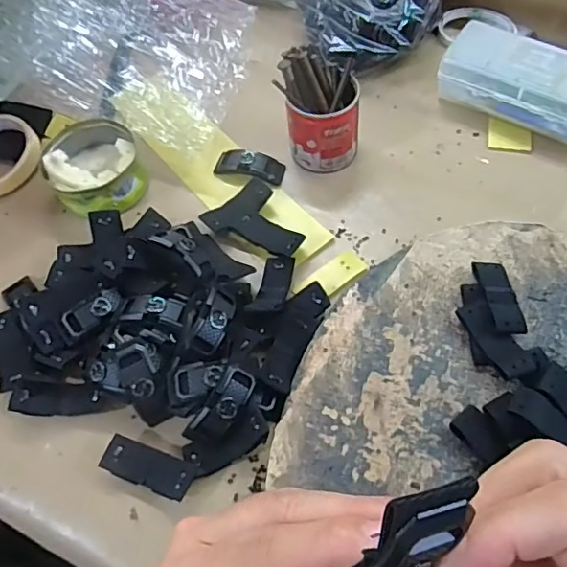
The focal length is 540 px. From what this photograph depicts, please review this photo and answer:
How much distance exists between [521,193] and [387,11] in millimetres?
230

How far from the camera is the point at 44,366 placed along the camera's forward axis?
16.63 inches

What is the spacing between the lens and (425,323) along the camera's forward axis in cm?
41.2

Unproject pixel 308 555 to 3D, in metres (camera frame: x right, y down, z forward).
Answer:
(0.008, 0.080, 0.159)

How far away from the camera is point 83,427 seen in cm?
40.8

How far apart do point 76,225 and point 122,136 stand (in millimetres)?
93

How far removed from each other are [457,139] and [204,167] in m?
0.25

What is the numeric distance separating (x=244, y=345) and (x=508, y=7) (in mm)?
518

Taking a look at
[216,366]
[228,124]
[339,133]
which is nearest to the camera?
[216,366]

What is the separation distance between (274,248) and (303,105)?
13.4 cm

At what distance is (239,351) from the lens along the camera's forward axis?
0.40 m

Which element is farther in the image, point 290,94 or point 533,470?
point 290,94

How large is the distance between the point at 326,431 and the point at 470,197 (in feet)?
0.84

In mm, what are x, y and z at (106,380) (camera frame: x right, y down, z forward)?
(-126, 70, 399)

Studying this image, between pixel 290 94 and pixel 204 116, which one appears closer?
pixel 290 94

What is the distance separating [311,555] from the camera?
0.16 metres

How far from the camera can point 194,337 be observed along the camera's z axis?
15.43 inches

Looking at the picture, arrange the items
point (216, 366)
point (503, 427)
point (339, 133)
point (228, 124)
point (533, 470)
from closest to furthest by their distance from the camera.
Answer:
point (533, 470) → point (503, 427) → point (216, 366) → point (339, 133) → point (228, 124)

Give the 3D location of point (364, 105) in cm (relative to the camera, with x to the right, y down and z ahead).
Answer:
(8.4, -18.4, 56.1)

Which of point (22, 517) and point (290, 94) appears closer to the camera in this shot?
point (22, 517)

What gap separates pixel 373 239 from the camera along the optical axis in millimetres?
474

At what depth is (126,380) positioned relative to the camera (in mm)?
391

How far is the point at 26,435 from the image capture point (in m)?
0.41
